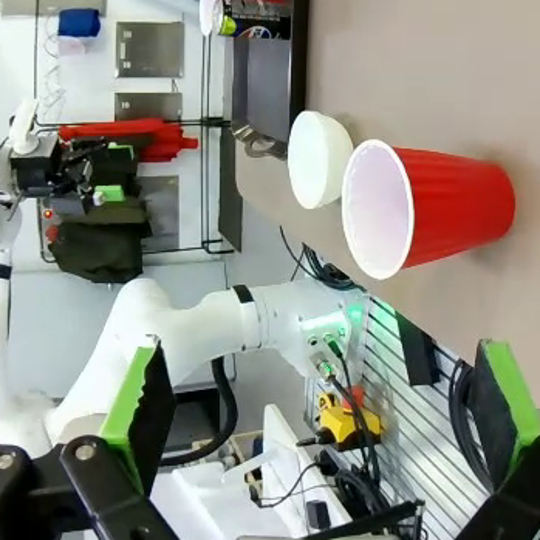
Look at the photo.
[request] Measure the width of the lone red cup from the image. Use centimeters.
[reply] Around 8.3cm
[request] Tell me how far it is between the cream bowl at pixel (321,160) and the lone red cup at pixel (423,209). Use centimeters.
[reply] Around 26.8cm
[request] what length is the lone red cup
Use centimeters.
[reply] Around 13.0cm
